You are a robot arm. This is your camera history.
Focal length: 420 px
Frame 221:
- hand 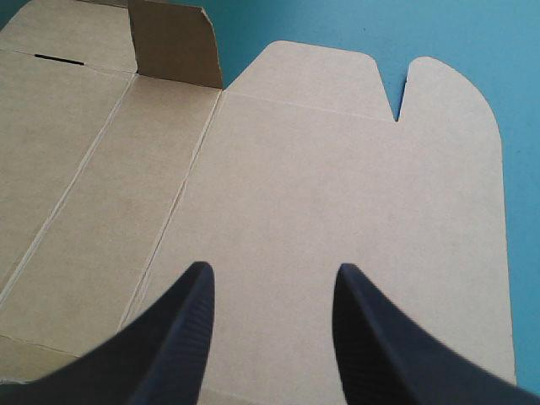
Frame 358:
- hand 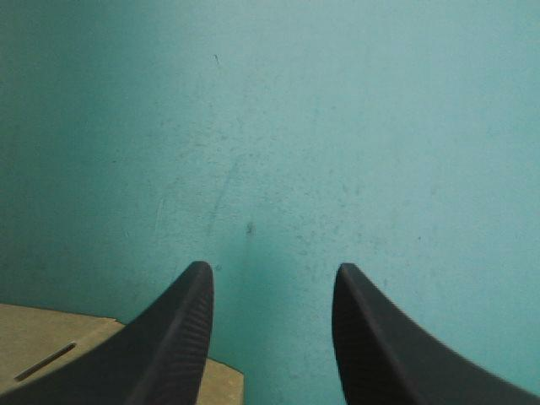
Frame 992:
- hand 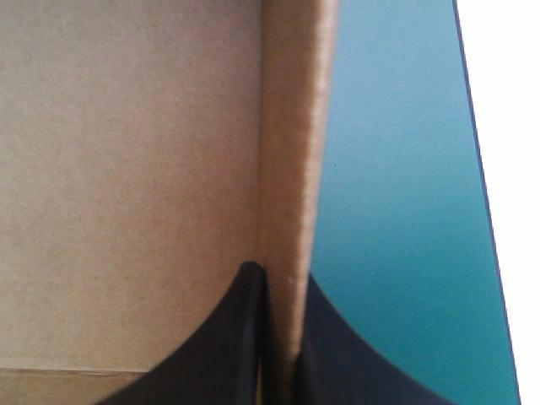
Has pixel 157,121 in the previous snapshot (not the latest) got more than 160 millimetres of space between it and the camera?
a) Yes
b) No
a) Yes

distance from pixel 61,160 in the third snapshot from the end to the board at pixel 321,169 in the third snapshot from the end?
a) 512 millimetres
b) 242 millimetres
b) 242 millimetres

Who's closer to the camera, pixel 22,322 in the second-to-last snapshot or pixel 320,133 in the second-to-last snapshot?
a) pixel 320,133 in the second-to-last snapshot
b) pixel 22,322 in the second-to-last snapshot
b) pixel 22,322 in the second-to-last snapshot

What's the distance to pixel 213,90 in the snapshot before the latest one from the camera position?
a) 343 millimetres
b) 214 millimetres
a) 343 millimetres

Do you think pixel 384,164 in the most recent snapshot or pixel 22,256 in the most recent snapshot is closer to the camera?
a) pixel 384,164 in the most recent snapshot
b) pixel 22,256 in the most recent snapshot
b) pixel 22,256 in the most recent snapshot

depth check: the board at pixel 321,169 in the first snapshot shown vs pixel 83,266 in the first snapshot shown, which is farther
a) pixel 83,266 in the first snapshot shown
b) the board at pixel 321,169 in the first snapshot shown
b) the board at pixel 321,169 in the first snapshot shown

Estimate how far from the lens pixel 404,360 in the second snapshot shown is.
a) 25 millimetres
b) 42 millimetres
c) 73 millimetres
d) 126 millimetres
c) 73 millimetres

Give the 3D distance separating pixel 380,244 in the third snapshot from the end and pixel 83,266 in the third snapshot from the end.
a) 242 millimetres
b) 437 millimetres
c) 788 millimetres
a) 242 millimetres

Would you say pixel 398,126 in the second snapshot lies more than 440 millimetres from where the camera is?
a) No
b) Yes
a) No

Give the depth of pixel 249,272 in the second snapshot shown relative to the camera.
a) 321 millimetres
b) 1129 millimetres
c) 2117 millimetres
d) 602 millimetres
a) 321 millimetres

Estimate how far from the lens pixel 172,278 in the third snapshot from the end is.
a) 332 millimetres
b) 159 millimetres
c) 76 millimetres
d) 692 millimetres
a) 332 millimetres

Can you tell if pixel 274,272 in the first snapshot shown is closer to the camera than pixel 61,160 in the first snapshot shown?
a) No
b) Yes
b) Yes

